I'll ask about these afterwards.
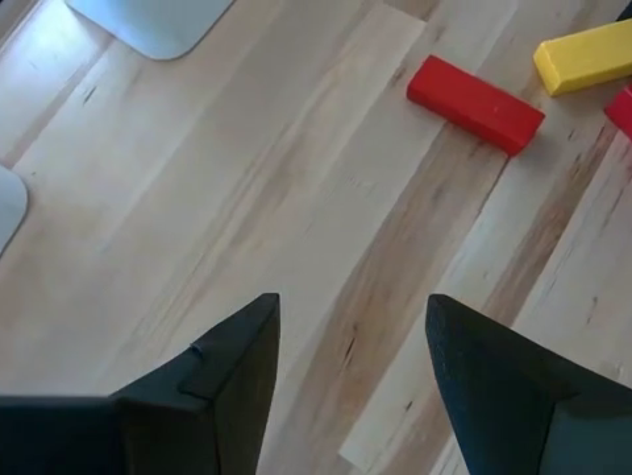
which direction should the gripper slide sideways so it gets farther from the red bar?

Left

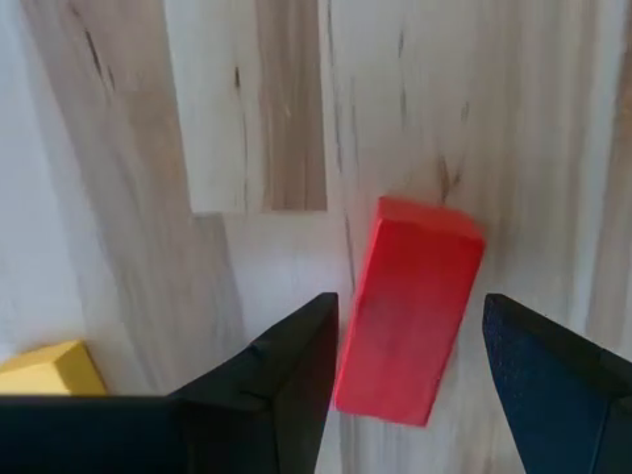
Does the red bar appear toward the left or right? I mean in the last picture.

Right

